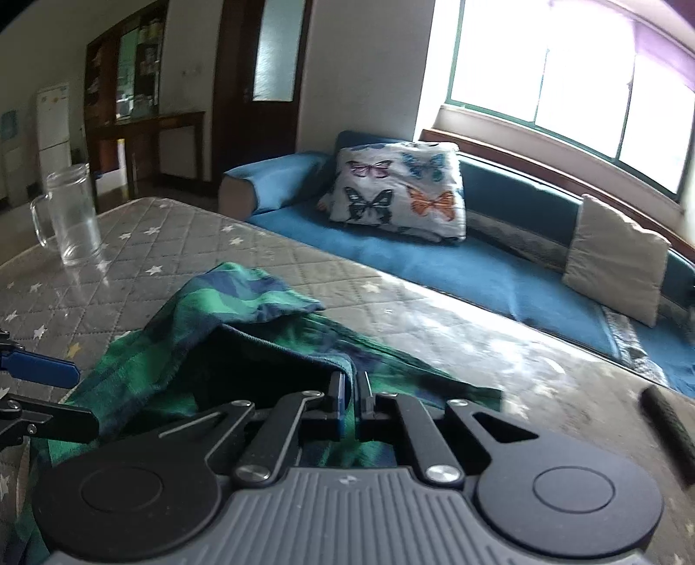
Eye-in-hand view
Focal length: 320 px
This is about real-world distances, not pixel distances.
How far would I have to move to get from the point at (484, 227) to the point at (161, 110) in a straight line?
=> 290.8 cm
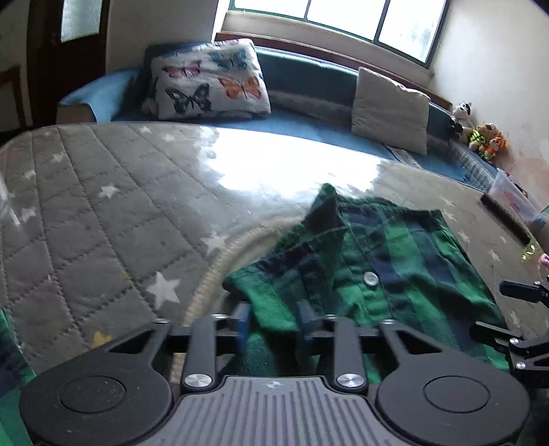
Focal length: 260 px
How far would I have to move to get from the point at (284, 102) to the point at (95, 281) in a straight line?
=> 159.3 cm
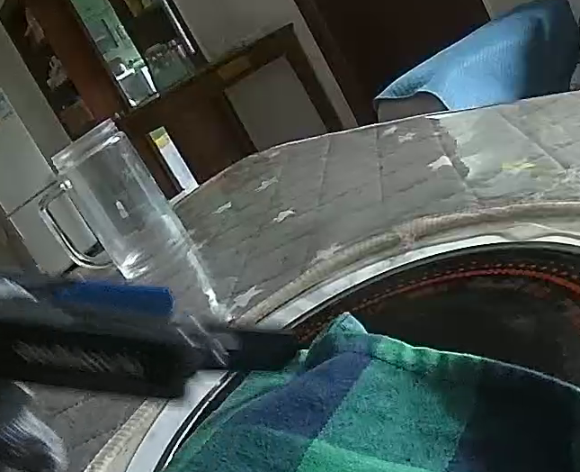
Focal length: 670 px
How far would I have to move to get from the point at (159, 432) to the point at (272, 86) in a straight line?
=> 289.5 cm
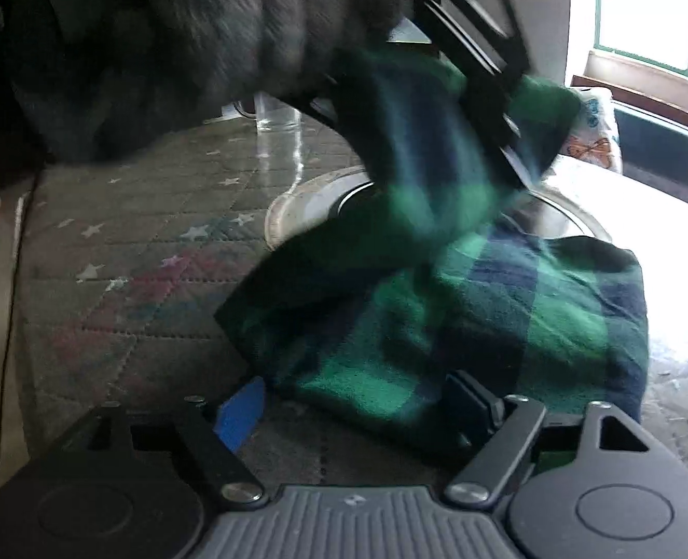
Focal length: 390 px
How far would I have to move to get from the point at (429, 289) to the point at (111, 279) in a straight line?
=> 22.4 cm
